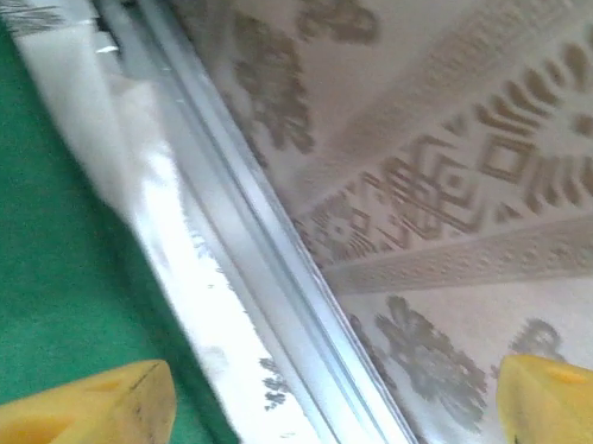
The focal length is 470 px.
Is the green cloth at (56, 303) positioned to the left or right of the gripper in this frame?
Should be left.
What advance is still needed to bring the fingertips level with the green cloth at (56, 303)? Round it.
2 inches or so.
